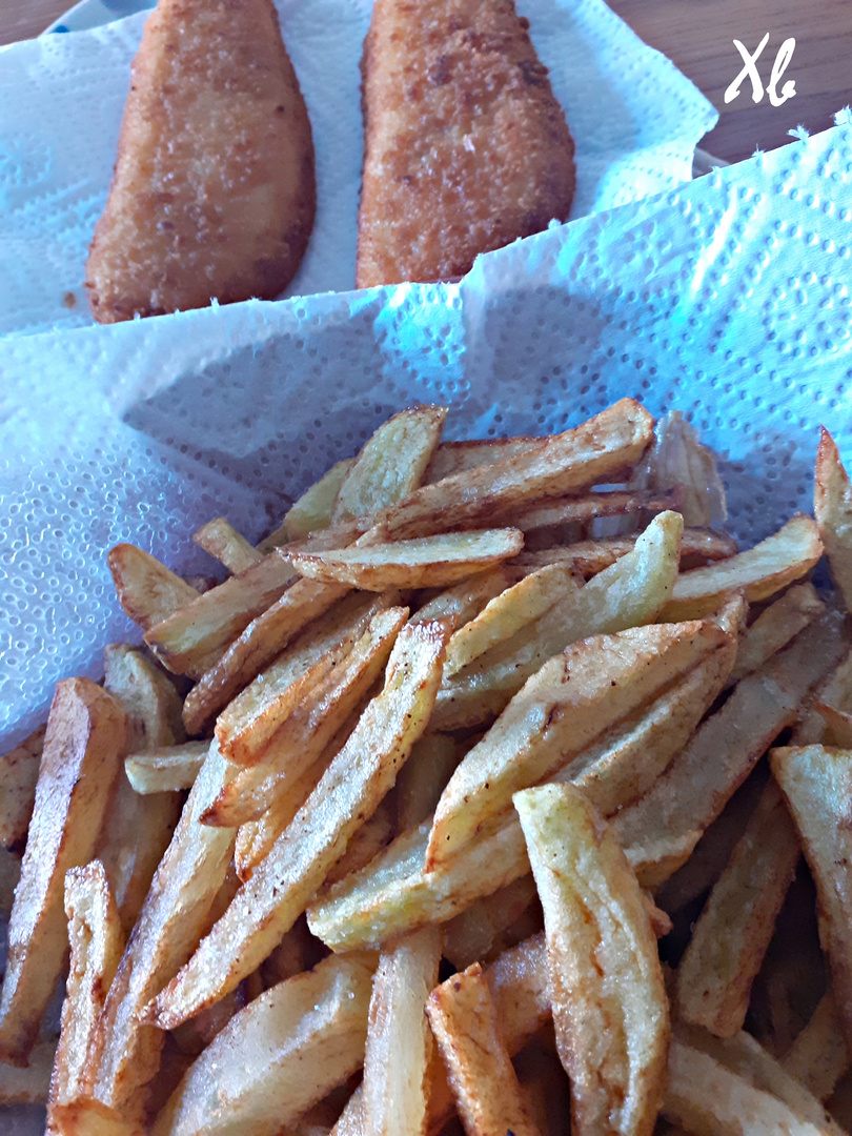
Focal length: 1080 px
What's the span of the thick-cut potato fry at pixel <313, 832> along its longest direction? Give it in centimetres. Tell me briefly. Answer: 8 centimeters, roughly.
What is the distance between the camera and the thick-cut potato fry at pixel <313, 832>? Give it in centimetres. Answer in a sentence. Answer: It's roughly 18 centimeters from the lens.
